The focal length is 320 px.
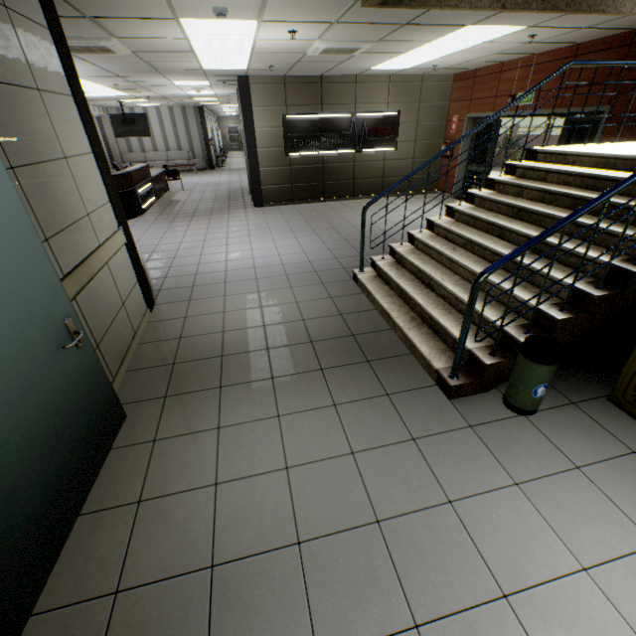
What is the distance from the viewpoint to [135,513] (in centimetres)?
208

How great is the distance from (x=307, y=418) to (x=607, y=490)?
83.2 inches

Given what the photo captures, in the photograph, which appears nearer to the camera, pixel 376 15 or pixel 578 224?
pixel 578 224

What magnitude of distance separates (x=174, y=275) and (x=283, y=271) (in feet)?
6.16

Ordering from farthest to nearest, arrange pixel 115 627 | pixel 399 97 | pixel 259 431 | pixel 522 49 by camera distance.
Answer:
pixel 399 97
pixel 522 49
pixel 259 431
pixel 115 627

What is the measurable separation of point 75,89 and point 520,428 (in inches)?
200

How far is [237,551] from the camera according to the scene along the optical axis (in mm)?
1873

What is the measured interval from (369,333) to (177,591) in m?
2.79

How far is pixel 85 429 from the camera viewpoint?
219cm

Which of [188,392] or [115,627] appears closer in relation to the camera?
[115,627]

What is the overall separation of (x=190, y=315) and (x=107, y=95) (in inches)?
485

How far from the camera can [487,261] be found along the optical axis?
12.2ft

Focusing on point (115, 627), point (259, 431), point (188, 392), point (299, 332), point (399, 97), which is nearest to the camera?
point (115, 627)

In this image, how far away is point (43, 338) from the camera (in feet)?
6.20

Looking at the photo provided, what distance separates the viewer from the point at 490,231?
4016 millimetres

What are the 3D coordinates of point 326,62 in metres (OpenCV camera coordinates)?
(0.18, -5.49, 6.83)

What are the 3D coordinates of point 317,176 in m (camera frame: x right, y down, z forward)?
(-0.02, -4.39, 9.86)

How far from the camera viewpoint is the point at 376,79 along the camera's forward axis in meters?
8.93

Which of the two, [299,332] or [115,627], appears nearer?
[115,627]

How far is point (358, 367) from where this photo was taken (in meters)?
3.26

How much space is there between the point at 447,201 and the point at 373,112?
135 inches

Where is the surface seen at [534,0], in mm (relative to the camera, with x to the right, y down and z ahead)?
(2502, -3676, 3682)

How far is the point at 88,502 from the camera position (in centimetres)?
215
